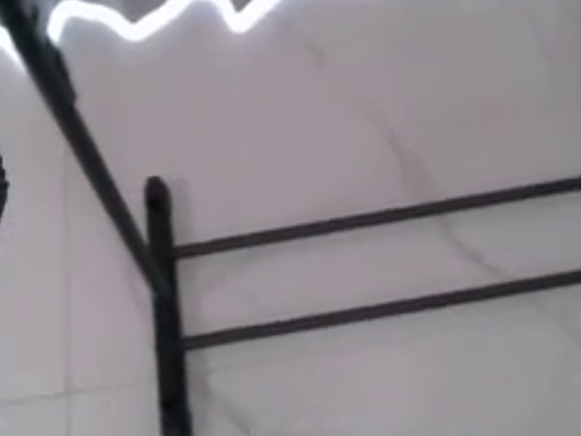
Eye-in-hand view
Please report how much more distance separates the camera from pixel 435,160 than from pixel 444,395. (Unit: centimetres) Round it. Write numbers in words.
seventeen centimetres
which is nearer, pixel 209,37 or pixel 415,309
pixel 415,309
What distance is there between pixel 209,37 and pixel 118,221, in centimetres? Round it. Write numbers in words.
fifty-four centimetres
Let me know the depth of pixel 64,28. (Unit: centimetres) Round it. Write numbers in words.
one hundred thirty-six centimetres
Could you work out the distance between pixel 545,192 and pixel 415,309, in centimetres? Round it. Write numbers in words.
twenty-seven centimetres
